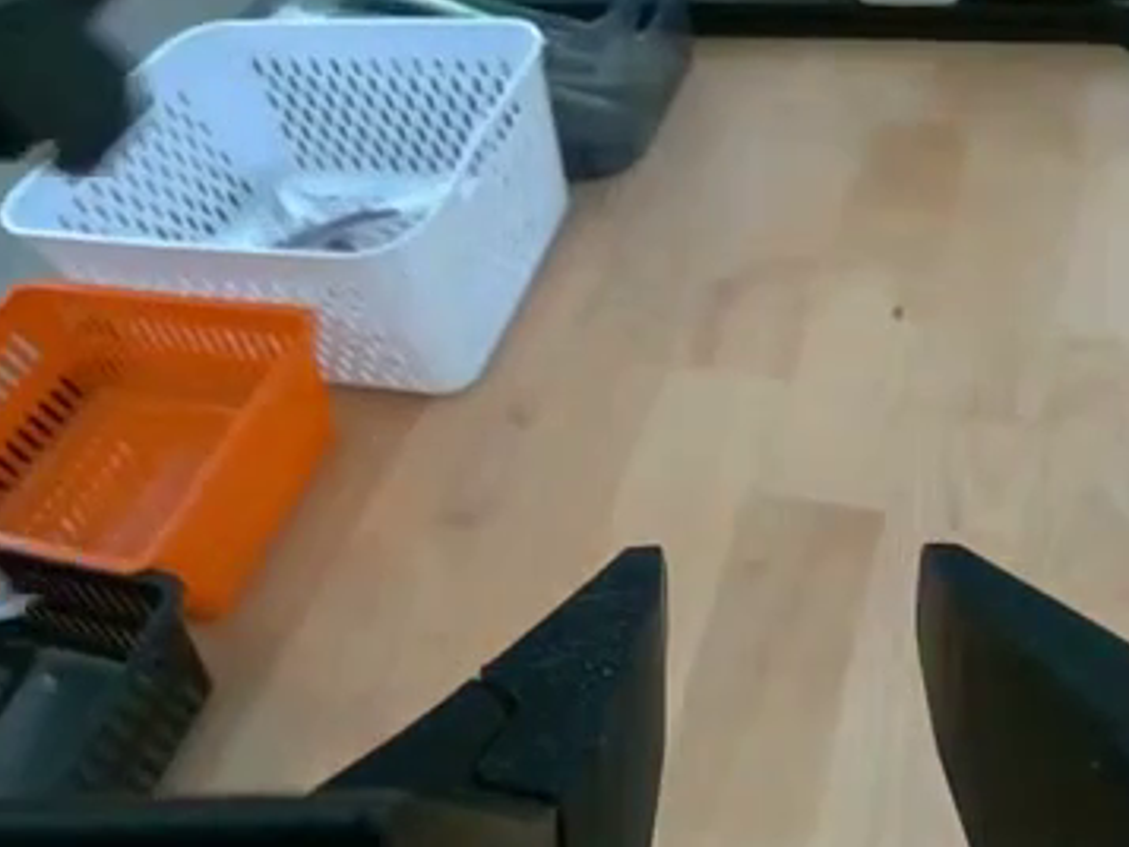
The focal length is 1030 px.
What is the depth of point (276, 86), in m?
0.486
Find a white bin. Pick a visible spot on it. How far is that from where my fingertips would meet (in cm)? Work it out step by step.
Where the fingertips would meet: at (786, 581), depth ~ 11.0 cm
White bin: at (400, 102), depth ~ 47.3 cm
Forward = object depth - fingertip depth = 47.3 - 11.0 = 36.3 cm
Right of the fingertips ~ -14.5 cm
Down from the fingertips ~ -15.8 cm
Straight-line distance = sqrt(forward**2 + right**2 + down**2) = sqrt(36.3**2 + (-14.5)**2 + (-15.8)**2) = 42.2 cm
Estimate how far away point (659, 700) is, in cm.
9.6
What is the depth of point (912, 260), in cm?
41.8
